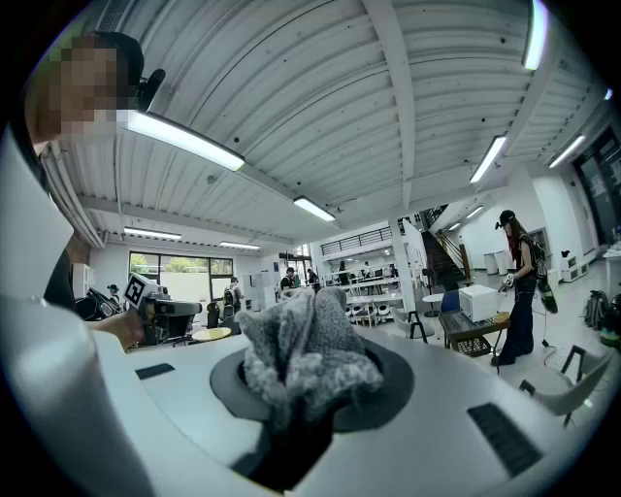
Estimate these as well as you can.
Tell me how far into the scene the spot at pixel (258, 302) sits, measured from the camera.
5.20 metres
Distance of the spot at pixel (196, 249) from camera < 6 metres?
yes
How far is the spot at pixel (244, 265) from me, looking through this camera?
5.49 metres
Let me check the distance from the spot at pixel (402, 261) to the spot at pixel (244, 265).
5.46 metres
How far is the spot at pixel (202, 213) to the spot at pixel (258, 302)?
3.79 metres
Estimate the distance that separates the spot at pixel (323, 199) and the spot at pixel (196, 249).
4.29 metres
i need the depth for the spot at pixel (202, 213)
2.59 metres
